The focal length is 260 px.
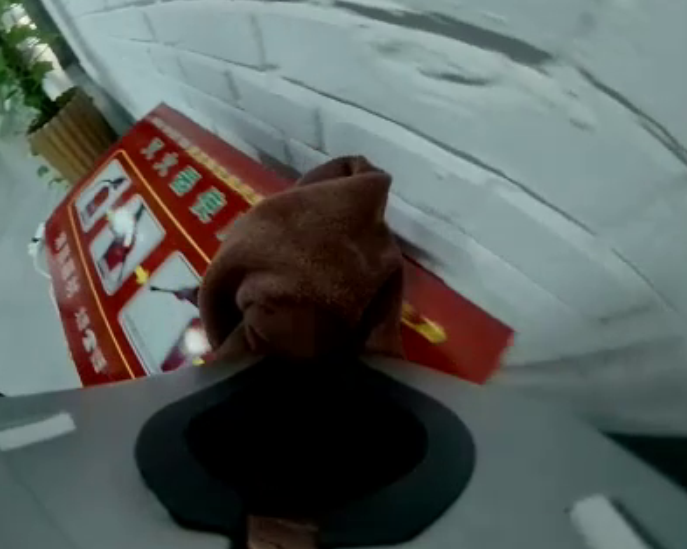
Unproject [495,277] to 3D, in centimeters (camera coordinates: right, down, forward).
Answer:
(11.3, 0.5, 18.6)

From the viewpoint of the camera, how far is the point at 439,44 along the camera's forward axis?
0.078m

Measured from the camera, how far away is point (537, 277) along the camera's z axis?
15.4 cm

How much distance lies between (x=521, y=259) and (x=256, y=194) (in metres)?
0.167

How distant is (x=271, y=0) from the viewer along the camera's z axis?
9.6cm

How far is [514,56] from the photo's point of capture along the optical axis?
6.6 centimetres

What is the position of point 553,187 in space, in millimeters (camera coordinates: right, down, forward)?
(96, -35, 100)

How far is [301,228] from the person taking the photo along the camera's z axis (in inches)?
3.74

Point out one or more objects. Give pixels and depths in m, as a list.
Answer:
- bunched brown cloth (308,259): 0.094 m
- red box (133,242): 0.143 m

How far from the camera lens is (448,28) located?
7.1cm

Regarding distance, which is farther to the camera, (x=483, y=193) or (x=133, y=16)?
(x=133, y=16)

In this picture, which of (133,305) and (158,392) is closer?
(158,392)

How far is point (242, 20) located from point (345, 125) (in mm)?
104

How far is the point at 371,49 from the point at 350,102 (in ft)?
0.128

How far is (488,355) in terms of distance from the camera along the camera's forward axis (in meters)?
0.105

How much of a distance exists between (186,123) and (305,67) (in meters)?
0.118

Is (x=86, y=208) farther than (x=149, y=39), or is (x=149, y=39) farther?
(x=149, y=39)

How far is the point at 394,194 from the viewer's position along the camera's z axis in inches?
7.29
